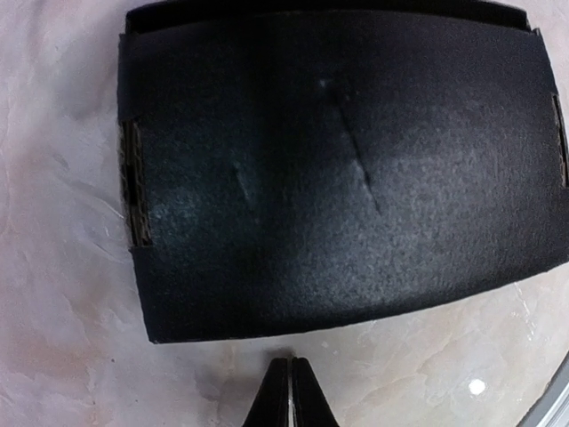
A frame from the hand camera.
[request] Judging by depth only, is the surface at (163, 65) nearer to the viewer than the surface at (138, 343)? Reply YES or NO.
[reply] YES
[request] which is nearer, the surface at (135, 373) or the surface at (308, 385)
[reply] The surface at (308, 385)
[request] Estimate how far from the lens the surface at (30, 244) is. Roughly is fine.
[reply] Roughly 4 in
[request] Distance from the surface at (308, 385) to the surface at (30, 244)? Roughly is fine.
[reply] Roughly 4 in
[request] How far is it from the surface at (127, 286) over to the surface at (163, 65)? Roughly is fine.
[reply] Roughly 3 in
